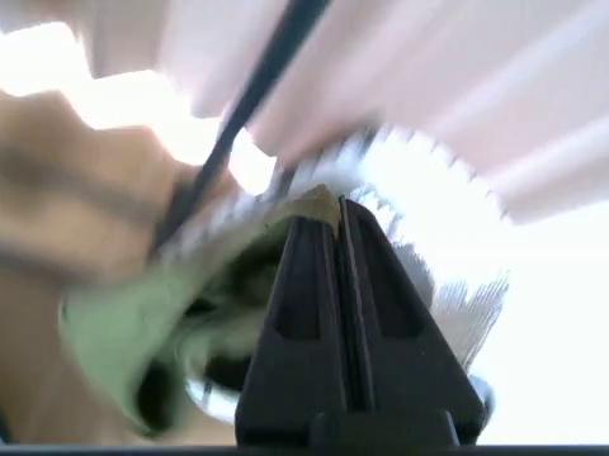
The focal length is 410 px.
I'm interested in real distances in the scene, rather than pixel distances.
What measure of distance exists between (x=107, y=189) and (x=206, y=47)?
1.033ft

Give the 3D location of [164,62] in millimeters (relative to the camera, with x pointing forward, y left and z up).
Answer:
(758, 258, 305)

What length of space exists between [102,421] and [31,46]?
0.677 meters

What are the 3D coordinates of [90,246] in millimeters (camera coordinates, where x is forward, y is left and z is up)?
(724, 377, -33)

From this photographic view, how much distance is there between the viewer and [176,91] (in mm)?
818

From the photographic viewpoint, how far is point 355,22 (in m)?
0.620

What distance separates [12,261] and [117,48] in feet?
1.342

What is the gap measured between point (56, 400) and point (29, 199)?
1.101 ft

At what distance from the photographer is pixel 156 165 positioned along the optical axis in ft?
2.707

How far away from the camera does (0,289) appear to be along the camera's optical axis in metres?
0.648

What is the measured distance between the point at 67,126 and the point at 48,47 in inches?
6.17

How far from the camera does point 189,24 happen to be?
660 mm

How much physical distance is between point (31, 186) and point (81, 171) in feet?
0.278

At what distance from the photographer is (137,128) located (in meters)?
0.825

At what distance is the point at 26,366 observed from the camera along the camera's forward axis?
0.644 metres

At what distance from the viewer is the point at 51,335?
67.2cm

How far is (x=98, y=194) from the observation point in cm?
75.3

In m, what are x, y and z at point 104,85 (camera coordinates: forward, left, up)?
(0.800, 0.390, 0.278)
